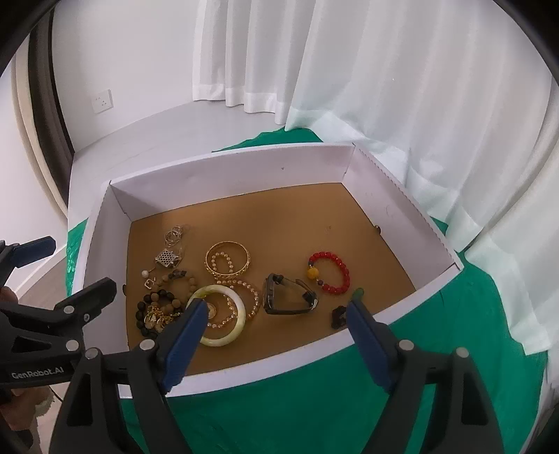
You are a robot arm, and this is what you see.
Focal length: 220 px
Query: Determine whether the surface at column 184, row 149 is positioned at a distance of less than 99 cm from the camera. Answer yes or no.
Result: yes
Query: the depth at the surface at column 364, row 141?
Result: Looking through the camera, the surface at column 364, row 141 is about 46.7 cm away.
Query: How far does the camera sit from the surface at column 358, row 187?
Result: The range from the camera to the surface at column 358, row 187 is 39.4 cm.
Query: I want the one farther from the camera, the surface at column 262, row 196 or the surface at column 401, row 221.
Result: Of the surface at column 262, row 196 and the surface at column 401, row 221, the more remote from the camera is the surface at column 262, row 196.
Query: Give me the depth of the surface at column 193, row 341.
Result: In this image, the depth of the surface at column 193, row 341 is roughly 8.8 cm.
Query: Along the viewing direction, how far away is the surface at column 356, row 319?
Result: The camera depth at the surface at column 356, row 319 is 9.7 cm.
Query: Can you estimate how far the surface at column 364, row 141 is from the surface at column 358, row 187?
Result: Measured in 3D, the distance from the surface at column 358, row 187 to the surface at column 364, row 141 is 17.2 cm.
